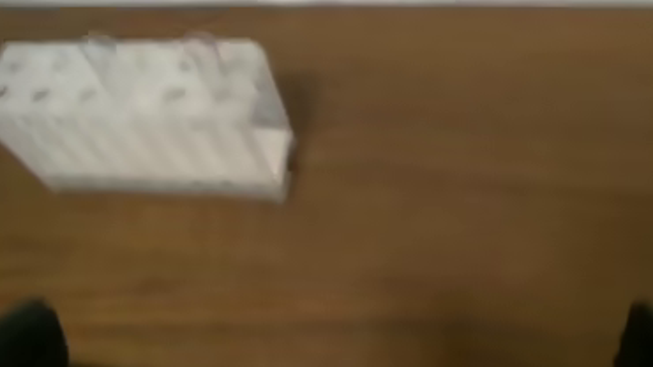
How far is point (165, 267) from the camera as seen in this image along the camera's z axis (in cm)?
37.1

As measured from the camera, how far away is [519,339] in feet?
1.019

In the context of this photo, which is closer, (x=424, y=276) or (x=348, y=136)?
(x=424, y=276)

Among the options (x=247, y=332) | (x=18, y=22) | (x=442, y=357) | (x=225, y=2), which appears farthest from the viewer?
(x=18, y=22)

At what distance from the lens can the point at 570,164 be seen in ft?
1.187

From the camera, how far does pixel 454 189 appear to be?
1.202 feet

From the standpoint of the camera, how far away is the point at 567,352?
303 millimetres

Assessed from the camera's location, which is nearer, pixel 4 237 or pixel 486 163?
pixel 486 163

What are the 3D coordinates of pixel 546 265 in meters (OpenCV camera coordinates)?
(0.126, 0.047, 0.330)

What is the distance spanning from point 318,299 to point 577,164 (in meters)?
0.183

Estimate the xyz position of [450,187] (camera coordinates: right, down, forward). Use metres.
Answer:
(0.080, 0.003, 0.368)

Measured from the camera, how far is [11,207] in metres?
0.419

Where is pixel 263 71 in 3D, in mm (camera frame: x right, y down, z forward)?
(-35, -63, 323)

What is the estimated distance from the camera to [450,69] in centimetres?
42.0

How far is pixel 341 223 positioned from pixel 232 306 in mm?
83

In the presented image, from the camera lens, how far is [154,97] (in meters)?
0.331

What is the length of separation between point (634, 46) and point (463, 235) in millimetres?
198

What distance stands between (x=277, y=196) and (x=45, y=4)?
33.8cm

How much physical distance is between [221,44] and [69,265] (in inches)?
7.01

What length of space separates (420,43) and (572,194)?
165mm

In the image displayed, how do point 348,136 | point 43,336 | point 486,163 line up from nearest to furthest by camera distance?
point 43,336 < point 486,163 < point 348,136

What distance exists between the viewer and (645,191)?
344 mm

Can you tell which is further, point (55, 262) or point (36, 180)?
point (36, 180)
